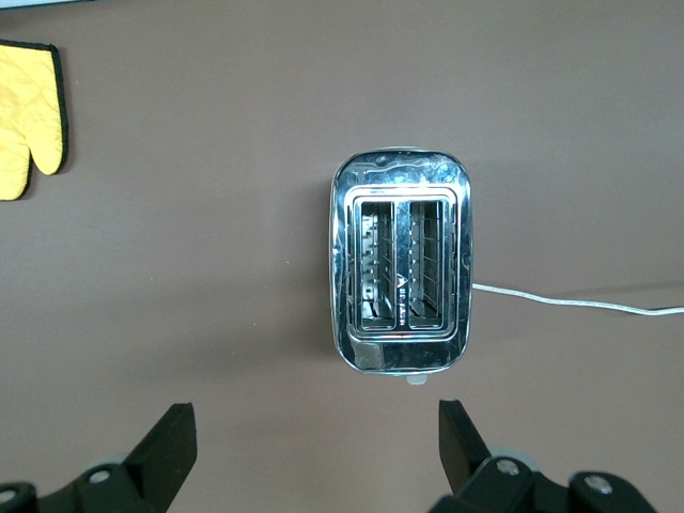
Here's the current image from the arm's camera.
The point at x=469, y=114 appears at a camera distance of 609mm.
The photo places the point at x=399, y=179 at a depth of 434mm.
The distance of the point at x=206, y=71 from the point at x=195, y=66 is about 18mm.
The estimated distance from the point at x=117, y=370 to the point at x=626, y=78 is 890mm.
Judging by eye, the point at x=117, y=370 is 641mm from the camera.
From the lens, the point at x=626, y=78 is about 605mm away.
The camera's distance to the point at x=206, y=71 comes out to 602mm.
